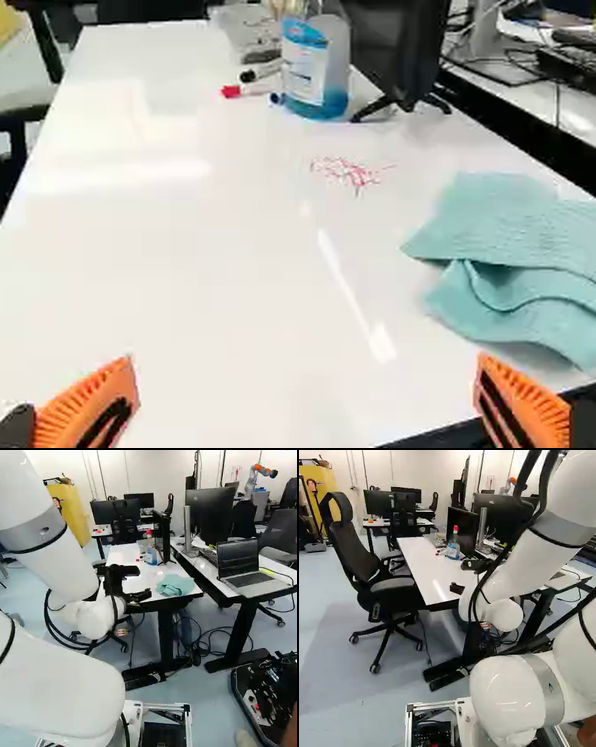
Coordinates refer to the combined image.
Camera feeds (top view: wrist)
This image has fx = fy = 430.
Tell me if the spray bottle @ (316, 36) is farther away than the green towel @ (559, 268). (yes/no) Yes.
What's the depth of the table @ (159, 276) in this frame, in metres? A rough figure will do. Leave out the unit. 0.31
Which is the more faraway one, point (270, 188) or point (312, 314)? point (270, 188)
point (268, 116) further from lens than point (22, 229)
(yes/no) Yes.
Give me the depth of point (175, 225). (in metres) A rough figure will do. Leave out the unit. 0.38
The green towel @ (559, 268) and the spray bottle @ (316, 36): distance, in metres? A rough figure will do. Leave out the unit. 0.42
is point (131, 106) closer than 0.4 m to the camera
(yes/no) No.
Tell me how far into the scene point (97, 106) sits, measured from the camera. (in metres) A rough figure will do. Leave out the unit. 0.59
